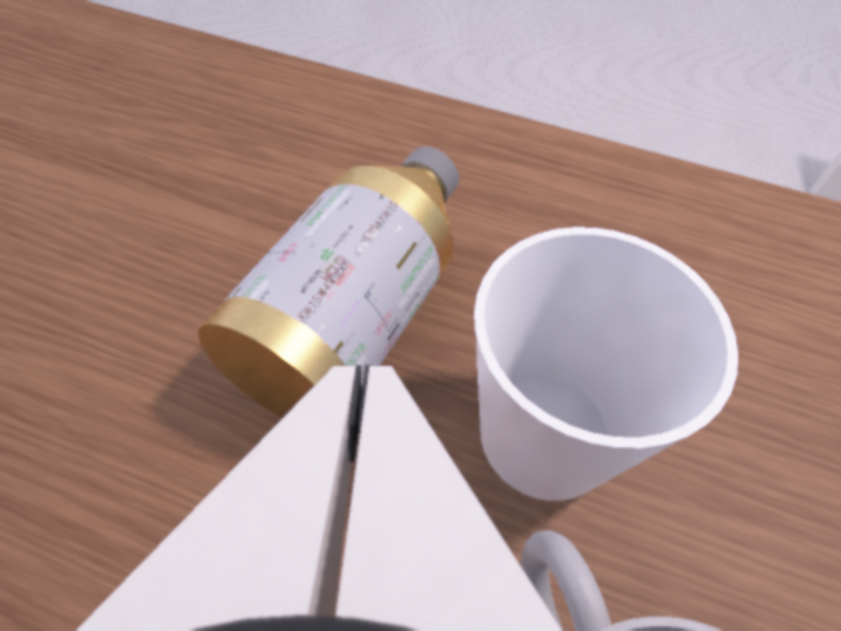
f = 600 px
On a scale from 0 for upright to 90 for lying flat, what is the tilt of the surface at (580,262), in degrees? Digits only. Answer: 8
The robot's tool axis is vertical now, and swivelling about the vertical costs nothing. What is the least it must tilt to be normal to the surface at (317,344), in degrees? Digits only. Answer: 36
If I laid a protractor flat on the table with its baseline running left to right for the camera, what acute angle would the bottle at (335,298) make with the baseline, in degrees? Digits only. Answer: 61
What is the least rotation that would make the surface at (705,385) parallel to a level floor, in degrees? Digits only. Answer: 82
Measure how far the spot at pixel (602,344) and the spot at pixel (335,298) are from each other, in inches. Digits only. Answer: 5
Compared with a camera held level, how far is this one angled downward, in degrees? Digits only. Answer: 56
